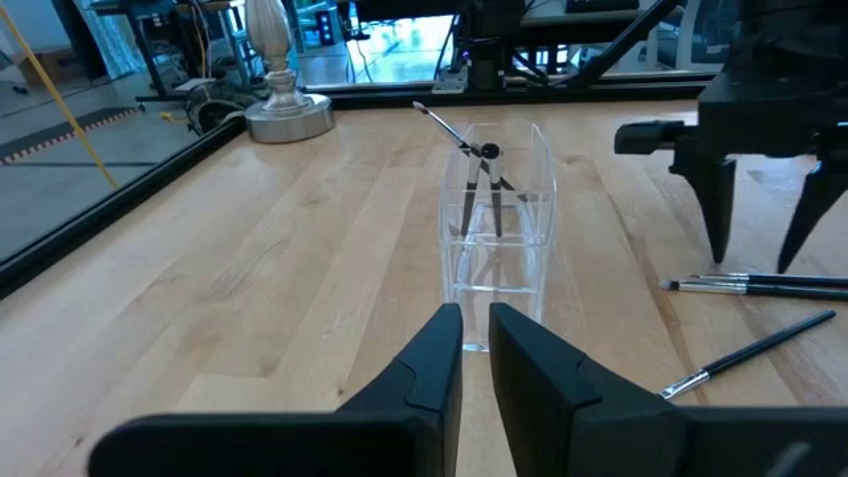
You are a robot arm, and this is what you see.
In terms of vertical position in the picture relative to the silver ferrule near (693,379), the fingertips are further up.
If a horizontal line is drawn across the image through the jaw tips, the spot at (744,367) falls below it.
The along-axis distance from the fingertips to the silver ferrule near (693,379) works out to 9.0 cm.
